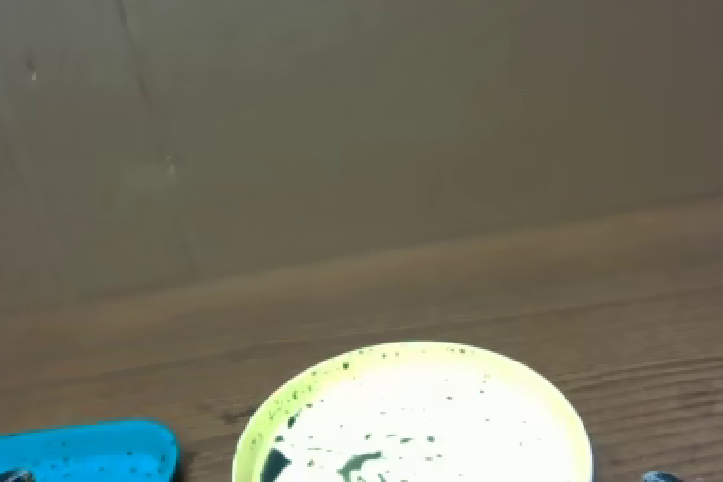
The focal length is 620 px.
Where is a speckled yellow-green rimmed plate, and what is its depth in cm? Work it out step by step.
Pixel: (412, 471)
Edge pixels: (232, 481), (591, 481)
Apparent span = 591 − 232 = 359 px
Physical span ≈ 18.0 cm
Distance = focal length × physical span / apparent span = 620 × 18.0 / 359 = 31.1 cm
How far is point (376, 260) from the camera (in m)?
0.604
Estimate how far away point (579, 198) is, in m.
0.599
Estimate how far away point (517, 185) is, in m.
0.595
